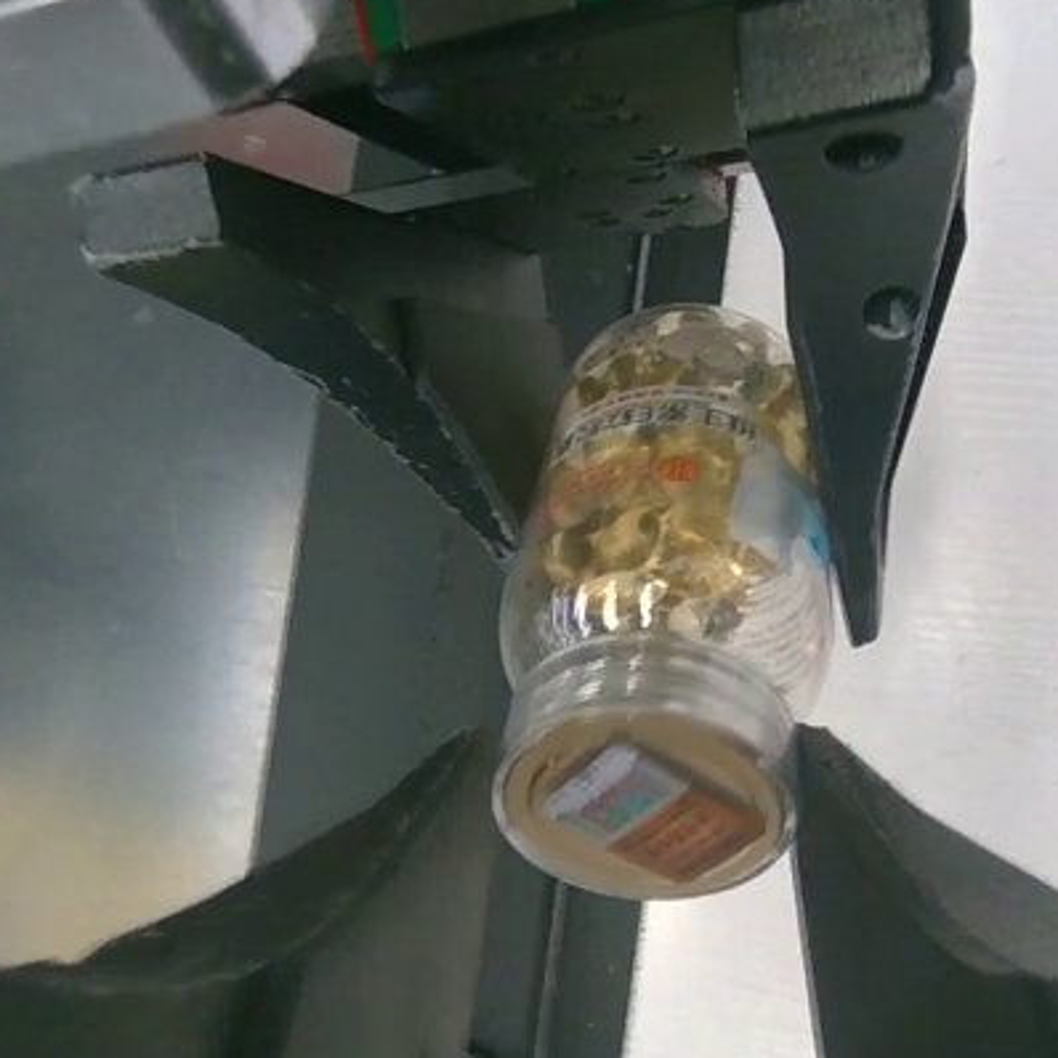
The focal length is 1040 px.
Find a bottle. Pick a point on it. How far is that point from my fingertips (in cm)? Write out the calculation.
Where the fingertips would meet: pixel (641, 756), depth ≈ 14.9 cm
Bottle: pixel (668, 580), depth ≈ 14.0 cm
Forward = object depth - fingertip depth = 14.0 - 14.9 = -0.9 cm
Right of the fingertips ≈ 0.4 cm
Down from the fingertips ≈ -2.5 cm
Straight-line distance = √(forward² + right² + down²) = √((-0.9)² + 0.4² + (-2.5)²) = 2.7 cm
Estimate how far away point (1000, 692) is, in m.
0.36
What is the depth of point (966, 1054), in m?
0.07
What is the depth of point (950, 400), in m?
0.37
